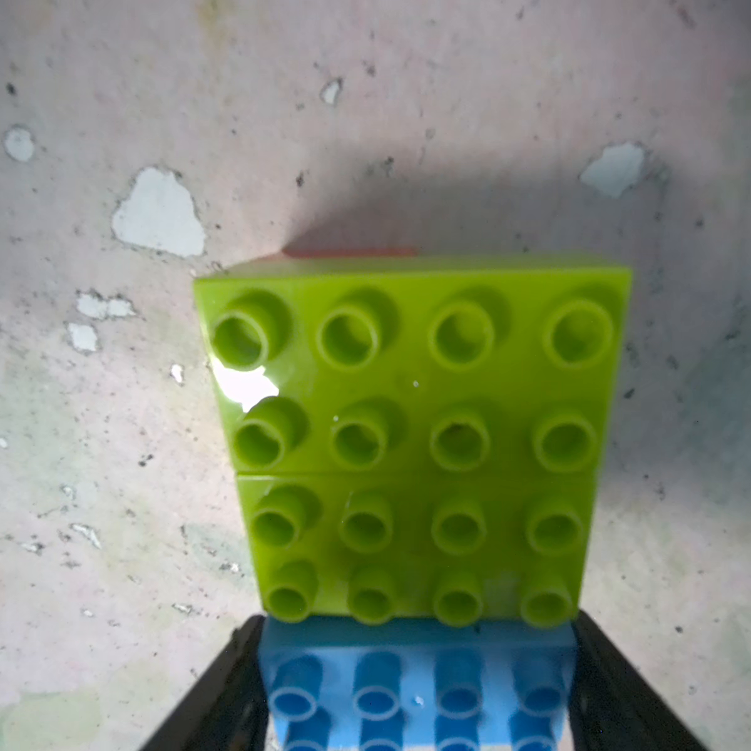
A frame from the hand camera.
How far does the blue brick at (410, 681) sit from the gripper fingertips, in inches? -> 0.5
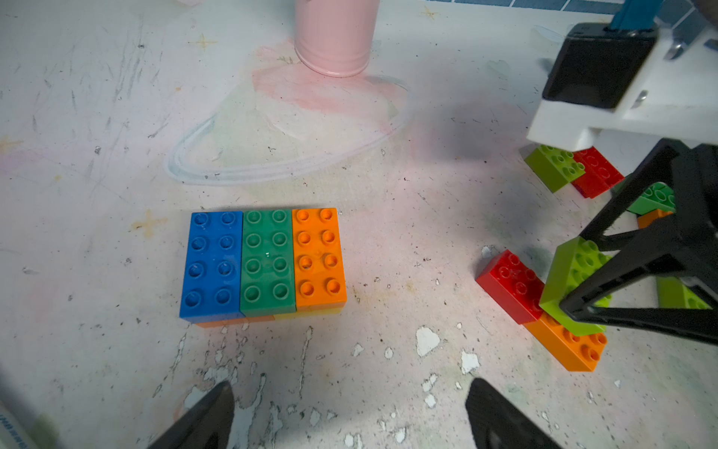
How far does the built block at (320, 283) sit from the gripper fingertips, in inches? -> 2.8
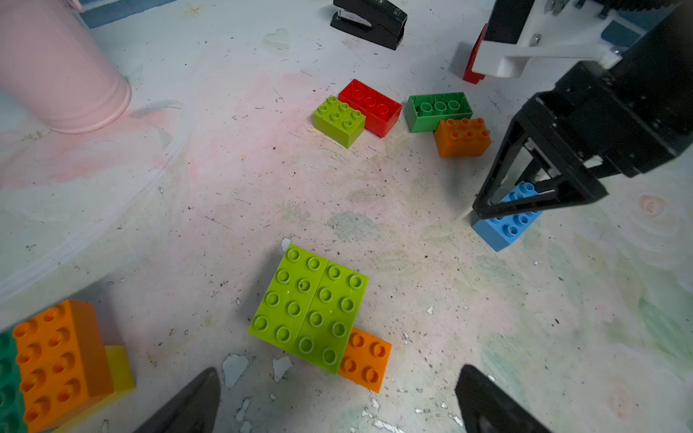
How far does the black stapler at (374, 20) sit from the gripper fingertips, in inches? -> 14.9
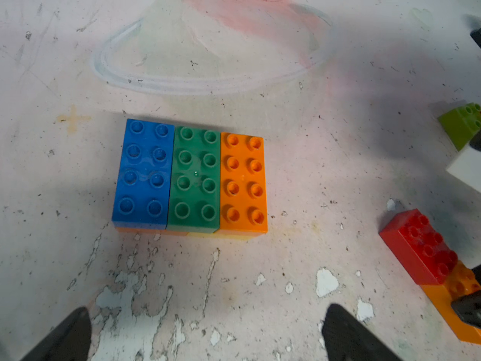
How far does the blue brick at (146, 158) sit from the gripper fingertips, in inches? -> 3.7
